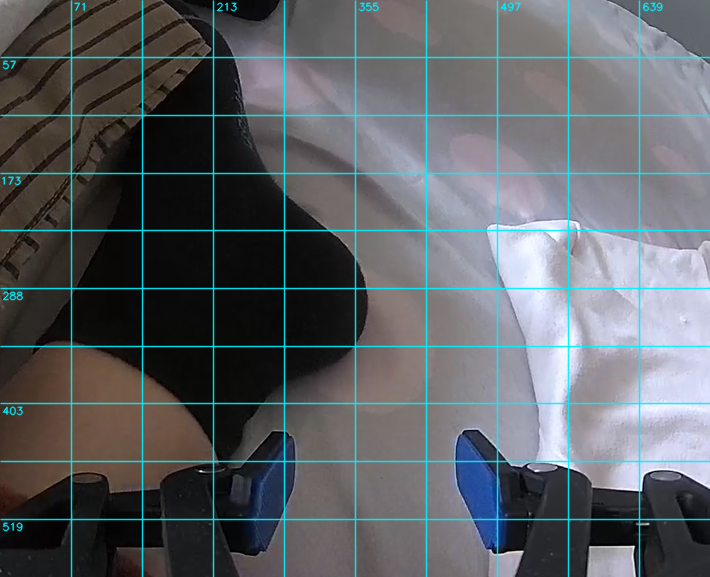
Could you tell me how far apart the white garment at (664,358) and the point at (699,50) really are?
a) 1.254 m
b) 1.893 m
b) 1.893 m
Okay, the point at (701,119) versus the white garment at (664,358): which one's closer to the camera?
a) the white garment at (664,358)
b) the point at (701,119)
a) the white garment at (664,358)
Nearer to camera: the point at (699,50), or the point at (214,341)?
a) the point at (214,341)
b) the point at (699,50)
a) the point at (214,341)
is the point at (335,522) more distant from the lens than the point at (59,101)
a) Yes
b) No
a) Yes
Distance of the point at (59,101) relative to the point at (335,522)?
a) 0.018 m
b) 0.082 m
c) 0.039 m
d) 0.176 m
d) 0.176 m
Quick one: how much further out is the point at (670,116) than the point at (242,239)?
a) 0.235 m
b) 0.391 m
b) 0.391 m
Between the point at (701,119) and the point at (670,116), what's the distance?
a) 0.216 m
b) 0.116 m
b) 0.116 m
